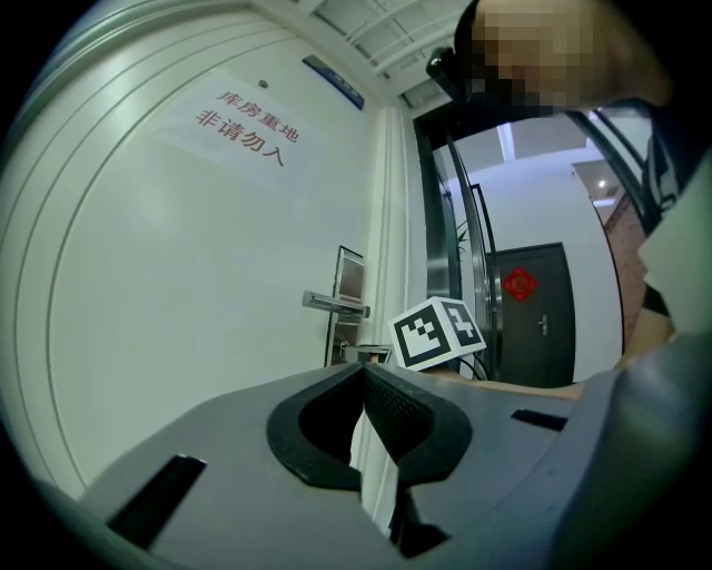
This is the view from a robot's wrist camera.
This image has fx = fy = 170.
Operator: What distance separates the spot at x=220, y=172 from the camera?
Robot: Around 180 millimeters.
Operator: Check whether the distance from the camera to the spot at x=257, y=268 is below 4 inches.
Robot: No.
